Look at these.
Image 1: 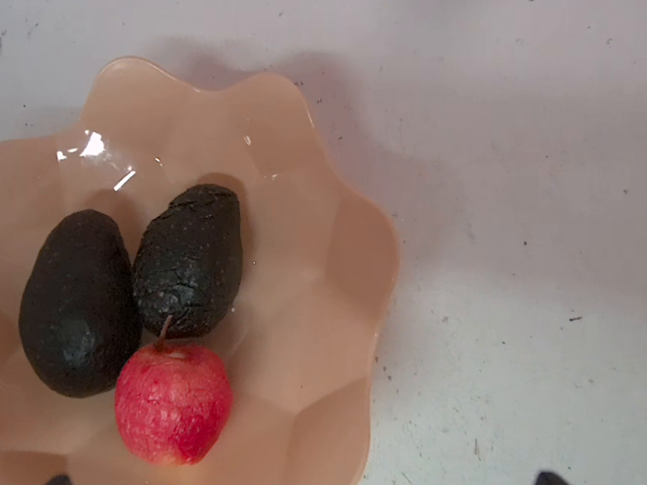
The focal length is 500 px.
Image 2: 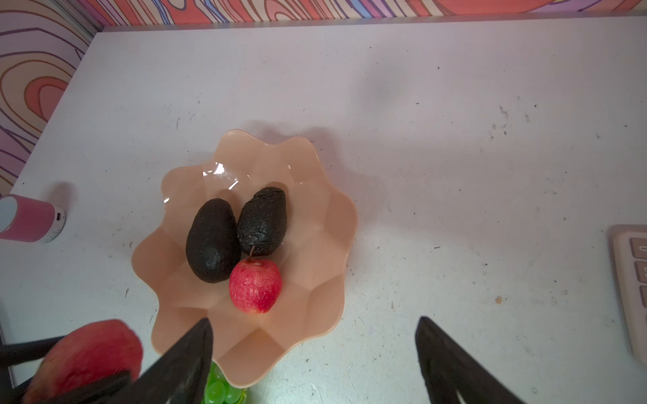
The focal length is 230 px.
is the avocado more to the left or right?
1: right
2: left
2

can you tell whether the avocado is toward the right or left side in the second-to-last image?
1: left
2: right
1

